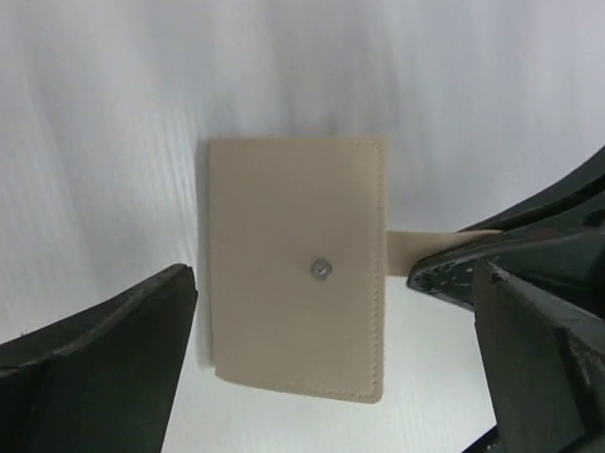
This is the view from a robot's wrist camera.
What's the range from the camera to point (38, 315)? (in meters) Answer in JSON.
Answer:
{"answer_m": 0.186}
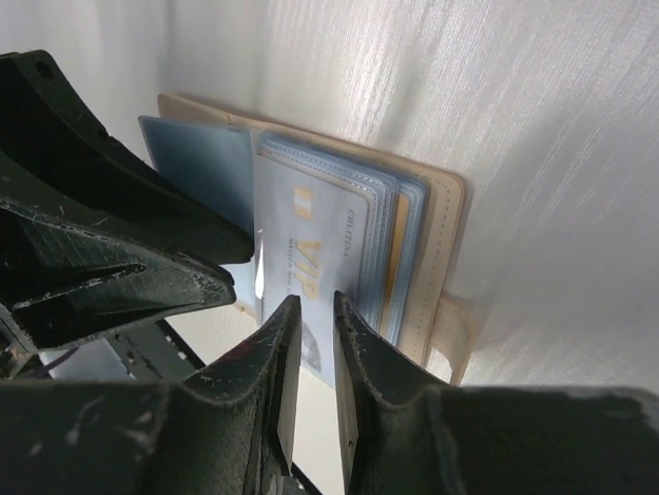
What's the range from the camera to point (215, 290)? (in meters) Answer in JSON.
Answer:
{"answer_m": 0.162}
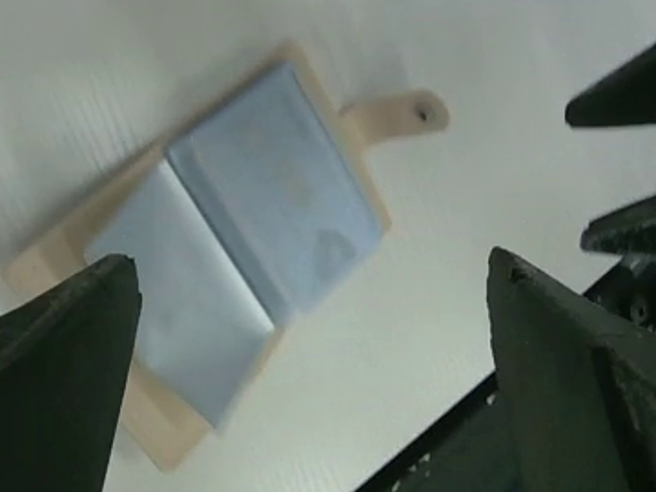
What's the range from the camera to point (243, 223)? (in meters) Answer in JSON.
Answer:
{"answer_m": 0.296}
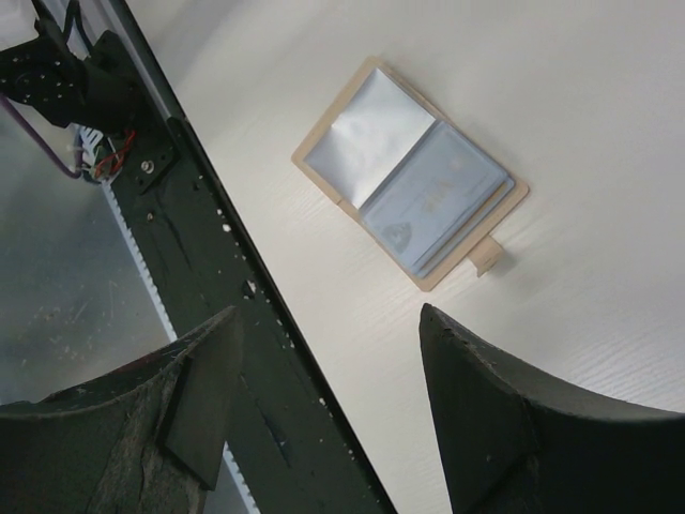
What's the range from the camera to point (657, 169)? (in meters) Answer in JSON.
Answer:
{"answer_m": 0.252}
